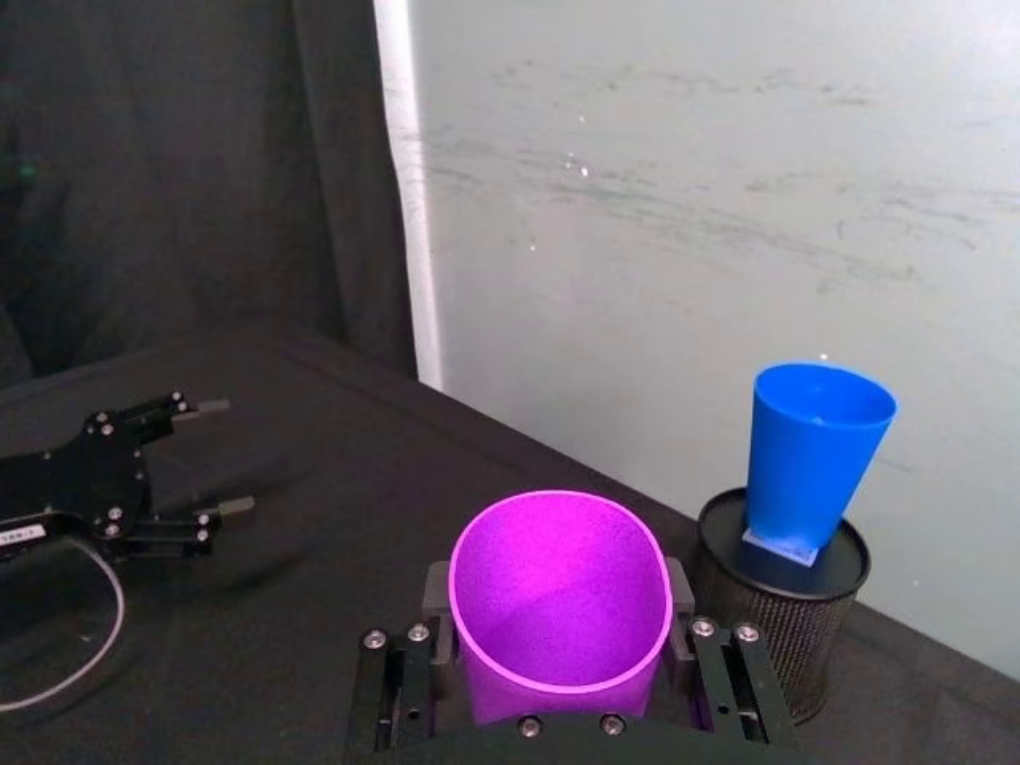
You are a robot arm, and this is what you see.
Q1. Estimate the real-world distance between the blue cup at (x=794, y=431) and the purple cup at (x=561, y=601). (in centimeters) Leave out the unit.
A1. 16.2

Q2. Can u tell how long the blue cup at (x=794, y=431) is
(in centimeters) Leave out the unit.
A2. 9.3

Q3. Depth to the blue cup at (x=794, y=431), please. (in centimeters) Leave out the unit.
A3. 28.2

